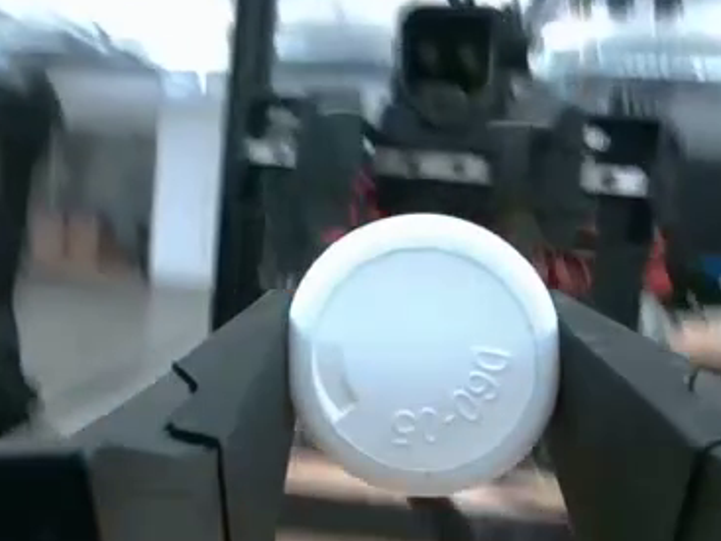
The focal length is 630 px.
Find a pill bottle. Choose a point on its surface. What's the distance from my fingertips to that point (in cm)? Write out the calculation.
Where the fingertips would meet: pixel (406, 314), depth ≈ 10.9 cm
Pill bottle: pixel (425, 353), depth ≈ 9.0 cm
Forward = object depth - fingertip depth = 9.0 - 10.9 = -1.9 cm
Right of the fingertips ≈ 0.1 cm
Down from the fingertips ≈ 0.2 cm
Total distance = sqrt(forward^2 + right^2 + down^2) = sqrt((-1.9)^2 + 0.1^2 + 0.2^2) = 1.9 cm
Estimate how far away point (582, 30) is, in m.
3.928
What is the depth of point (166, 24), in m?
4.275
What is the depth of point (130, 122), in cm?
483.6
